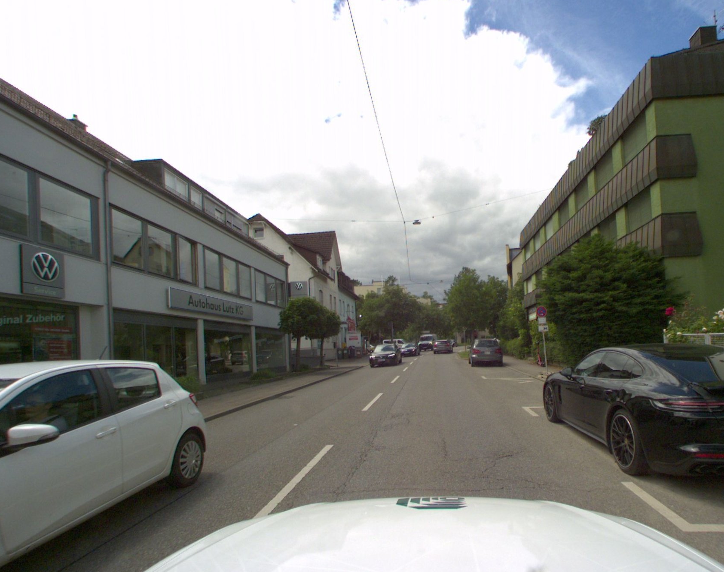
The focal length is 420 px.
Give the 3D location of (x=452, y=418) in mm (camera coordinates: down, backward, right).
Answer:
(2467, -7454, 1720)

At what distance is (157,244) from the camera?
59.2 feet

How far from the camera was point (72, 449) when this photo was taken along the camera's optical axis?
3.49 m

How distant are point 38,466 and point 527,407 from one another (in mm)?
7772

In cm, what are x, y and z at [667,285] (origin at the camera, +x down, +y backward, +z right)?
(-7, -1354, 1092)

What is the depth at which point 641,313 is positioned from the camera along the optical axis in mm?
13016

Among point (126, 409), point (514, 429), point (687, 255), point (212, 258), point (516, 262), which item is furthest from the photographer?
point (516, 262)

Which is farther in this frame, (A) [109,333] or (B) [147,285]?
(B) [147,285]

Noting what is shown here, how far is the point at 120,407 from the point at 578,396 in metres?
5.44

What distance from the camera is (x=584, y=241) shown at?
1596cm

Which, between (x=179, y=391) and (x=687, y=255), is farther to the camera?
(x=687, y=255)

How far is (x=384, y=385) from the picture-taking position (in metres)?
13.7

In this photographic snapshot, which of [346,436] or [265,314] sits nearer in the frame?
[346,436]

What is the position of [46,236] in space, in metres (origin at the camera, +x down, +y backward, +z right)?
(-1.29, -13.91, -8.94)

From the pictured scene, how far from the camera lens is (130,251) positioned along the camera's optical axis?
19.7 meters

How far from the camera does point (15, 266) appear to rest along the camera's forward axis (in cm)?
1161

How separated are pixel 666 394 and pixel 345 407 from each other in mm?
6989

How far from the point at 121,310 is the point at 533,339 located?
18.6 m

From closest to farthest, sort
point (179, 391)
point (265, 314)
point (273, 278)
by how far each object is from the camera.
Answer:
point (179, 391) → point (265, 314) → point (273, 278)

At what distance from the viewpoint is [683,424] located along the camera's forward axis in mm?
3341

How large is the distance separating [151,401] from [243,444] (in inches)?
100

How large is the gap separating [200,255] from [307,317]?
19.2ft

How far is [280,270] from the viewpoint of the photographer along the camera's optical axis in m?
29.4
